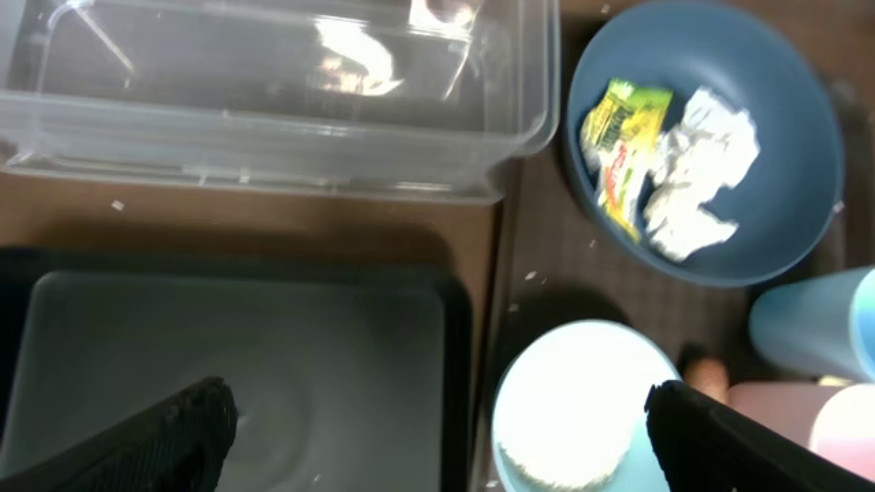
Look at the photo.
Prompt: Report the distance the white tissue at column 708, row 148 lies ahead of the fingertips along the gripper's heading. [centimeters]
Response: The white tissue at column 708, row 148 is 23.3 centimeters ahead.

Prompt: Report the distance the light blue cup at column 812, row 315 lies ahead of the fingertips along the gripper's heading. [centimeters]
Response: The light blue cup at column 812, row 315 is 15.8 centimeters ahead.

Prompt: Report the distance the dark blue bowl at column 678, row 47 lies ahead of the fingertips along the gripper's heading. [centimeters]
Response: The dark blue bowl at column 678, row 47 is 29.9 centimeters ahead.

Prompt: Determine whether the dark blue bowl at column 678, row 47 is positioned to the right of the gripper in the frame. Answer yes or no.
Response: yes

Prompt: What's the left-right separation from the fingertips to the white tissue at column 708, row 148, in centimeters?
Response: 18.5 centimeters right, more or less.

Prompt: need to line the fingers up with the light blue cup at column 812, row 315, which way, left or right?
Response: Should be right.

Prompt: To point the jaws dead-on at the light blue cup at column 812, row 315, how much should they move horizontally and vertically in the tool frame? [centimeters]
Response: Move the gripper 23.3 centimeters right and 8.7 centimeters down.

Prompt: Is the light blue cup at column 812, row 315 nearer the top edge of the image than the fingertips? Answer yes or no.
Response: Yes.

